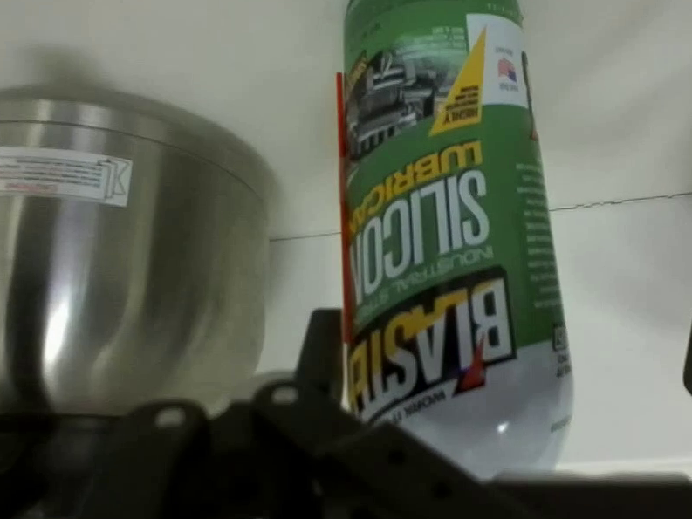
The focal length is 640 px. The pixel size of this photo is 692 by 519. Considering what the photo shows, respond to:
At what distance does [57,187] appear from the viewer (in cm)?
24.4

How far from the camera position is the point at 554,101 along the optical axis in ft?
0.943

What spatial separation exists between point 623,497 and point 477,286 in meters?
0.079

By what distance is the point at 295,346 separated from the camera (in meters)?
0.398

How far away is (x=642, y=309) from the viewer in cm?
36.2

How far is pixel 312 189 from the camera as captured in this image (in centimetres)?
36.3

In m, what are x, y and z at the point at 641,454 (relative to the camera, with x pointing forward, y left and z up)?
(0.341, -0.163, -0.108)

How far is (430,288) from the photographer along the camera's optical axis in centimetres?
16.5

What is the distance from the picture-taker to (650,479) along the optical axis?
0.094 metres

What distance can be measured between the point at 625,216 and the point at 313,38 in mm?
233

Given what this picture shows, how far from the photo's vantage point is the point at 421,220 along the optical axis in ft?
0.568

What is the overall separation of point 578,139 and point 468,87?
0.506 ft

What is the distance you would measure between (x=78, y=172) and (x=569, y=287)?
27.1cm

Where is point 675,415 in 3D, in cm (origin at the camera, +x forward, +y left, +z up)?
(34.1, -18.2, -8.7)

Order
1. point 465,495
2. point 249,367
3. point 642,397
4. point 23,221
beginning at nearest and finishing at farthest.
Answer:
point 465,495 < point 23,221 < point 249,367 < point 642,397

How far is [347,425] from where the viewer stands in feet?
0.349

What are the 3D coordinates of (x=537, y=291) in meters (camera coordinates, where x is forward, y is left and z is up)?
(0.167, -0.051, -0.009)

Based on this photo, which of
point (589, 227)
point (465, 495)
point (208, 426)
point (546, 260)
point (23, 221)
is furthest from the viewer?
point (589, 227)

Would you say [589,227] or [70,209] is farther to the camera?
[589,227]

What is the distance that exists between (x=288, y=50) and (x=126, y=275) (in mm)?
107

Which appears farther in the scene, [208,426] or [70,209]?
[70,209]

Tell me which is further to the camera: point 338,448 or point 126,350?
point 126,350

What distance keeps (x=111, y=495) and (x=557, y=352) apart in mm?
115
